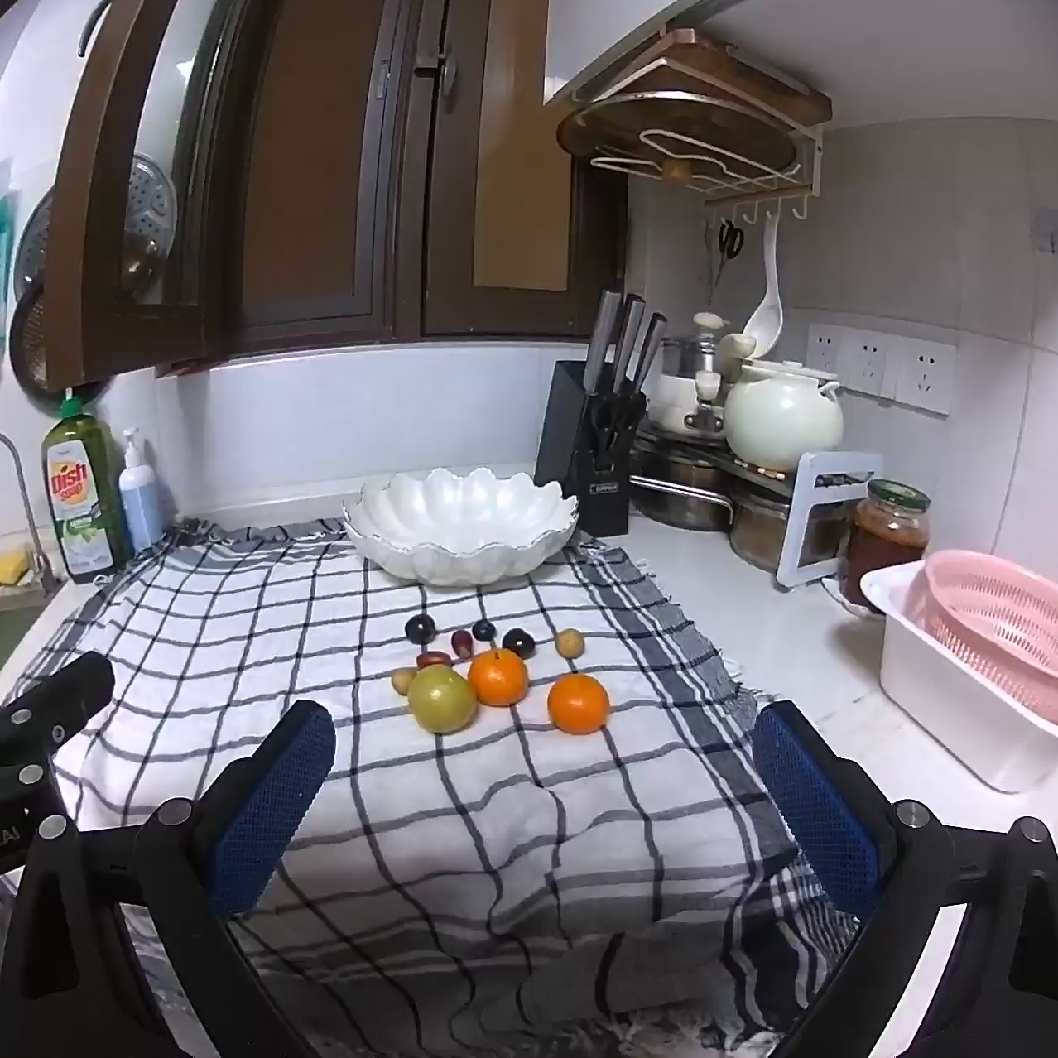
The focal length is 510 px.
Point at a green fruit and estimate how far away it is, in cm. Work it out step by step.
Location: (442, 700)
Endpoints: (423, 668), (459, 728)
Span in pixels = √((459 − 423)² + (728 − 668)²) = 70 px
Actual span ≈ 4.9 cm
Depth = focal length × actual span ÷ span in pixels = 510 × 4.9 ÷ 70 = 35.7 cm
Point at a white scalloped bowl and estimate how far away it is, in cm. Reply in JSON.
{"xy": [442, 529], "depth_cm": 68.1}
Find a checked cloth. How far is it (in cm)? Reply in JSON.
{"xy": [511, 884], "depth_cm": 24.5}
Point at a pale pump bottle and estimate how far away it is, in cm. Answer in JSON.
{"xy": [138, 488], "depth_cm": 52.5}
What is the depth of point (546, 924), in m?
0.23
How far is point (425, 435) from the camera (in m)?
0.74
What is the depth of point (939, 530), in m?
0.51
